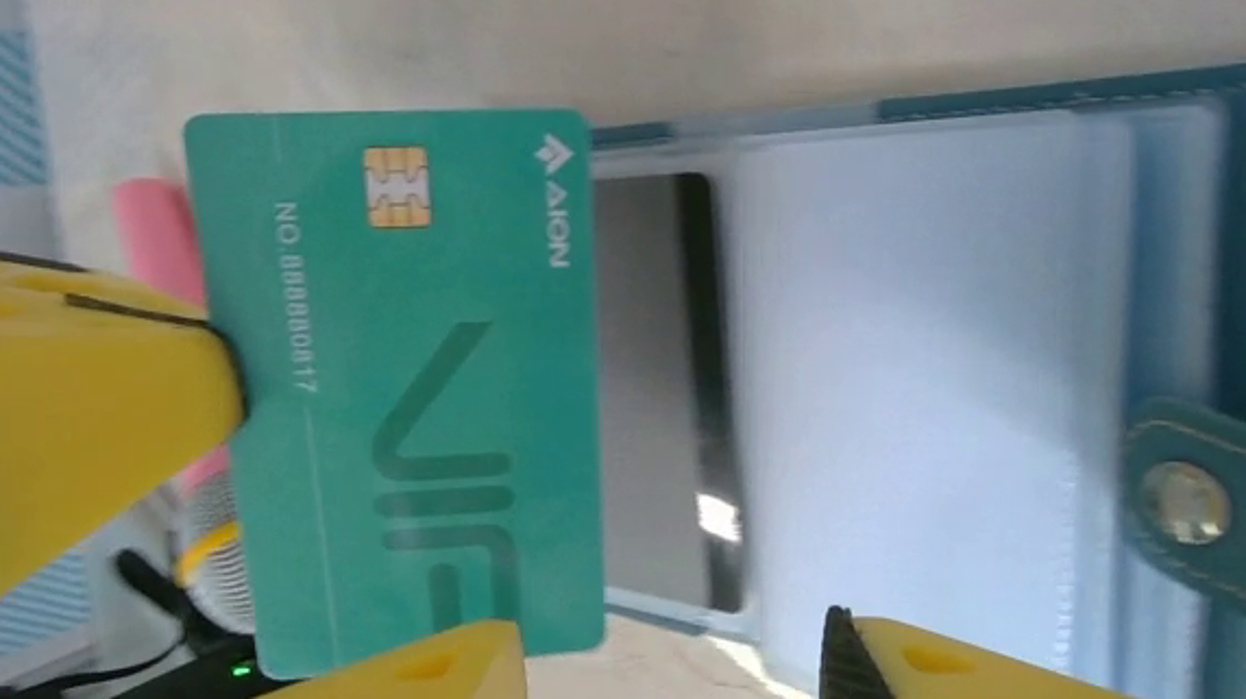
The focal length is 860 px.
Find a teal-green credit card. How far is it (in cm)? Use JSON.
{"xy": [401, 386], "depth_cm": 12.3}
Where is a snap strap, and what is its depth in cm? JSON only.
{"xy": [1223, 504], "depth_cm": 9.2}
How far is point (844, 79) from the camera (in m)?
0.14
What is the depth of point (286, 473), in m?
0.12
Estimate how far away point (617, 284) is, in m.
0.17
